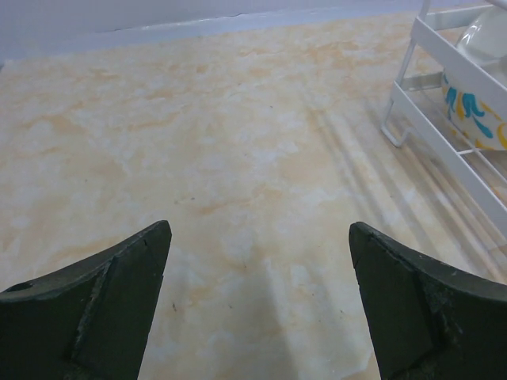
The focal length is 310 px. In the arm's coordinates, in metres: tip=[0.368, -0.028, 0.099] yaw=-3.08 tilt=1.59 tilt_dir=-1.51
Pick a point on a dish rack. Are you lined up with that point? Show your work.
Dish rack: at (488, 89)
Going straight down, the gripper lands at: (266, 298)
Error right in the image: about 0.136 m
Error up in the image: about 0.084 m
Image right, in the arm's axes = (cos(yaw), sin(yaw)) = (cos(-3.08), sin(-3.08)) = (-0.998, -0.062)
Image up, in the arm's axes = (-sin(yaw), cos(yaw)) = (0.062, -0.998)
Move = error right * image right + error up * image up = 0.136 * (-0.998, -0.062) + 0.084 * (0.062, -0.998) = (-0.131, -0.092) m
New position = tip + move = (0.368, -0.028) + (-0.131, -0.092) = (0.237, -0.120) m
Length of the move = sqrt((-0.131)^2 + (-0.092)^2) = 0.160 m
Lined up (within 0.02 m)? 0.160 >= 0.02, so no
